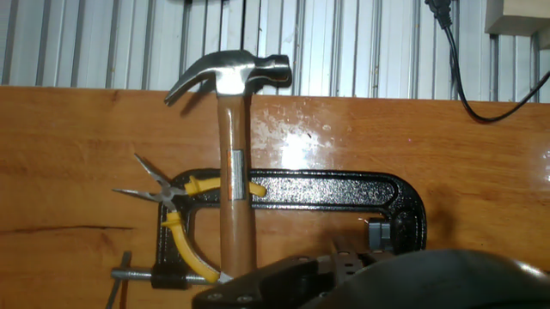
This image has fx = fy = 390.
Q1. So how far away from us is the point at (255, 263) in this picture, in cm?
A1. The depth is 41.4cm.

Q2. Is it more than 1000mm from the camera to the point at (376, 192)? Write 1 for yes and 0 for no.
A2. 0

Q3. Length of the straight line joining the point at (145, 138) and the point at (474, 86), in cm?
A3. roughly 38.6cm

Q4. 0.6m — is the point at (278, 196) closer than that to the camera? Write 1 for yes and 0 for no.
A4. 1

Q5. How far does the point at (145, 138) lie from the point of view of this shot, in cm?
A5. Around 46.0cm.

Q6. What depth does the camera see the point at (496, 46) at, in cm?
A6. I'd estimate 45.1cm.

